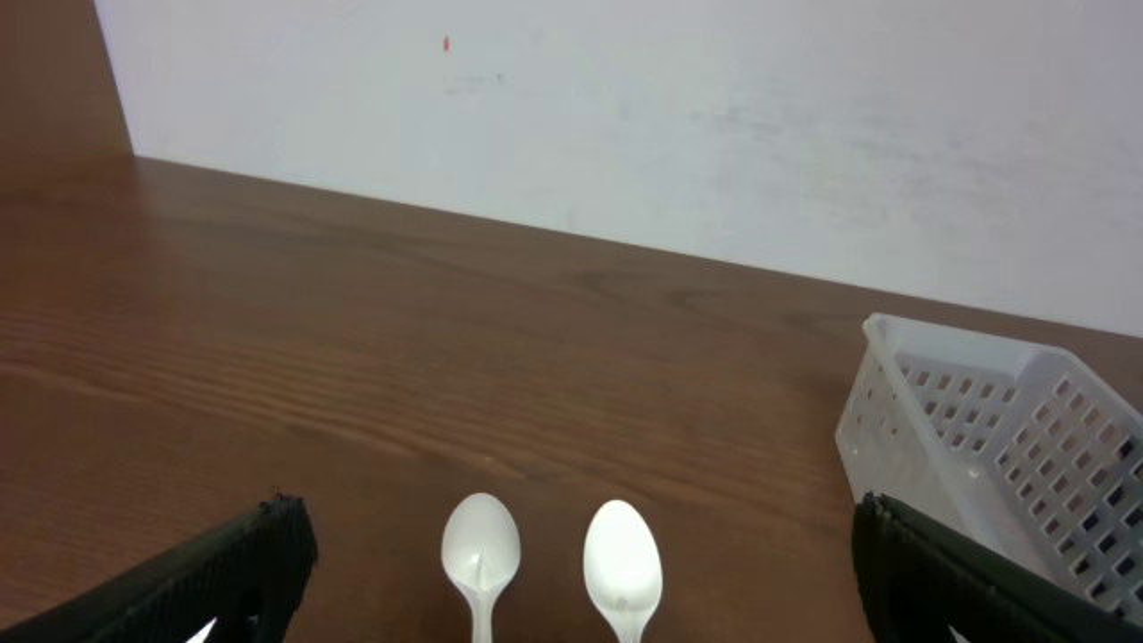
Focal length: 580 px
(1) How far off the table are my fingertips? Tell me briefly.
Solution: The fingertips are 7 in off the table.
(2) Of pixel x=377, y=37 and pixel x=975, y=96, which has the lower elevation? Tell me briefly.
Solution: The one that's lower is pixel x=377, y=37.
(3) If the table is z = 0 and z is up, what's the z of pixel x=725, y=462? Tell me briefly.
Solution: Pixel x=725, y=462 is 0 in above the table.
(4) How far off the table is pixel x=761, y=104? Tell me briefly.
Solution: Measured up from the table, pixel x=761, y=104 is at 6 in.
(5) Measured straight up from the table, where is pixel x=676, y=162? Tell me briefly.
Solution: Relative to the table, the height of pixel x=676, y=162 is 4 in.
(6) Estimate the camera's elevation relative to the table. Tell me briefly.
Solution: The camera is 10 in above the table.
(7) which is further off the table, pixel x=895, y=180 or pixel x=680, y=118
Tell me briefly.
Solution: Of pixel x=895, y=180 and pixel x=680, y=118, pixel x=680, y=118 is higher.
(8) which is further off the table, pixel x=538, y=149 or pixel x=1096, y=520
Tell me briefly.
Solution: The one that's higher is pixel x=538, y=149.
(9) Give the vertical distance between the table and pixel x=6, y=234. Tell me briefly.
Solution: Relative to the table, the height of pixel x=6, y=234 is 0 in.
